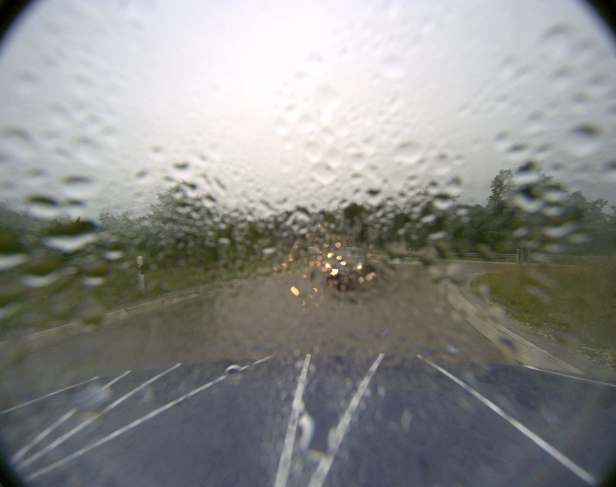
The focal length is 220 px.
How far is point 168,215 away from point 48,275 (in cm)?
574

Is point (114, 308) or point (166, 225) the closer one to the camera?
point (114, 308)

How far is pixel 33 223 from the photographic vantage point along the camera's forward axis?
29.4 ft

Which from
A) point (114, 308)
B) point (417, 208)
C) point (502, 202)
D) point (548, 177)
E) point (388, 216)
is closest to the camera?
point (114, 308)

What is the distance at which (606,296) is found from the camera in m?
4.91

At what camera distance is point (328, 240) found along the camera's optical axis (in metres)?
71.6

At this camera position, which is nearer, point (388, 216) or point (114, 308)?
point (114, 308)

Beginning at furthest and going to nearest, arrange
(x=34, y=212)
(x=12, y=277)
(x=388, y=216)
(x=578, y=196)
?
1. (x=578, y=196)
2. (x=388, y=216)
3. (x=34, y=212)
4. (x=12, y=277)

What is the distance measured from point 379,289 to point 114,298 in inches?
313

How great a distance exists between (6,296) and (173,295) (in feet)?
11.6

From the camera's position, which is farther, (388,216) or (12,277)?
(388,216)

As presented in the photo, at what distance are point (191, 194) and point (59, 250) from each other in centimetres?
658

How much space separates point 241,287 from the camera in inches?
327

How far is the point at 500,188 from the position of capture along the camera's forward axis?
93.9 feet

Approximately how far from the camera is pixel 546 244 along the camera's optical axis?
2380 cm

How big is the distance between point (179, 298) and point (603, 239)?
4702 centimetres

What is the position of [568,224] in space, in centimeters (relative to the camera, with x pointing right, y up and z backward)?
(8814, 718, -7353)

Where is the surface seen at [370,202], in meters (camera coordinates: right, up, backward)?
(13.72, 9.83, -48.81)

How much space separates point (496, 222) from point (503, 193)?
387 centimetres

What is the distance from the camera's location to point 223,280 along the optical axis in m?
9.16

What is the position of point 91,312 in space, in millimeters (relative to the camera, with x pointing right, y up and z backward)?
(-4752, -1439, -4722)

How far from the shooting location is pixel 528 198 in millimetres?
24992

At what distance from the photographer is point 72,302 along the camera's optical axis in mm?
4920
